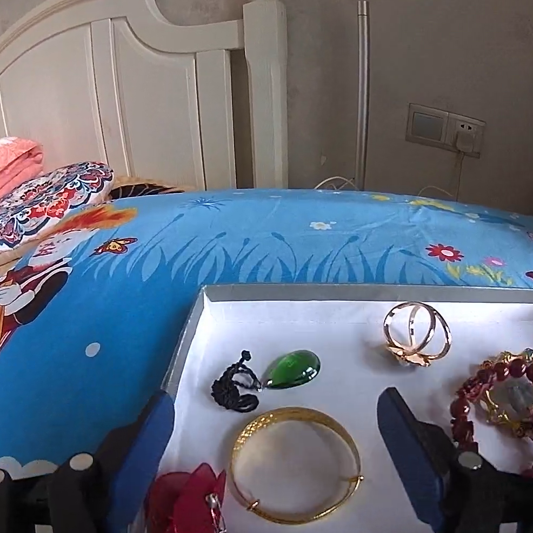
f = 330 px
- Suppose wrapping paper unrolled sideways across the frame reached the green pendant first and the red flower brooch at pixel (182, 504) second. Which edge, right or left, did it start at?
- right
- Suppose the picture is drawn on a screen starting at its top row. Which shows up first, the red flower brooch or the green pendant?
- the green pendant
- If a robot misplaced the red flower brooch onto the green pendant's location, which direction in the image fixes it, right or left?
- left
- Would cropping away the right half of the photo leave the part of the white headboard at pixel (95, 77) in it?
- yes
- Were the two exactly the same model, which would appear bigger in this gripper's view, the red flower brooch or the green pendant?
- the red flower brooch
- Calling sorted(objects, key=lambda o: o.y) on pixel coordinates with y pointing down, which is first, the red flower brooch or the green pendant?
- the green pendant
